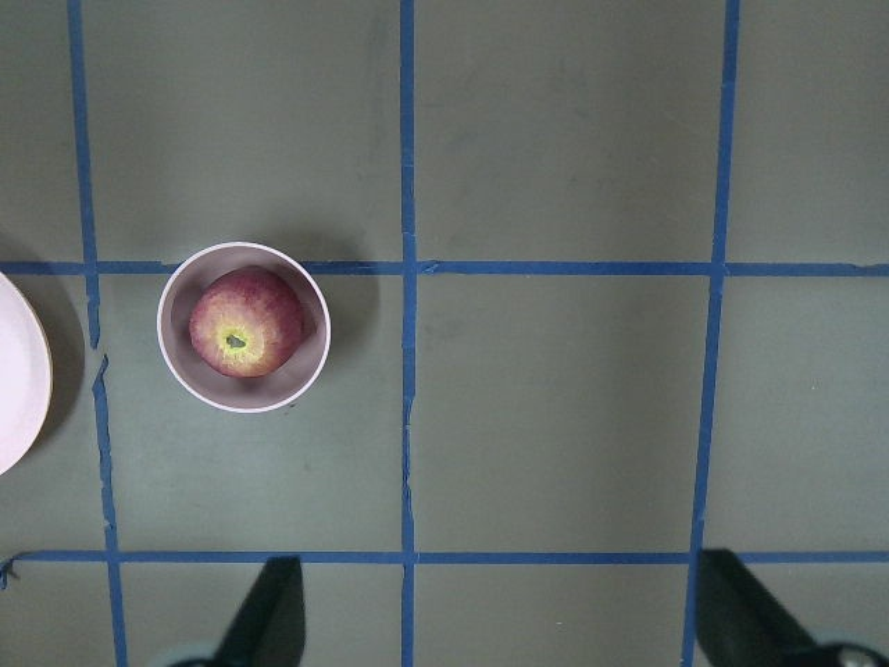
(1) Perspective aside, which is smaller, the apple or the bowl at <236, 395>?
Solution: The apple
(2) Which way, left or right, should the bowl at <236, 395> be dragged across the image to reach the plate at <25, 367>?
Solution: Left
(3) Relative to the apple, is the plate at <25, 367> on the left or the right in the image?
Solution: Left
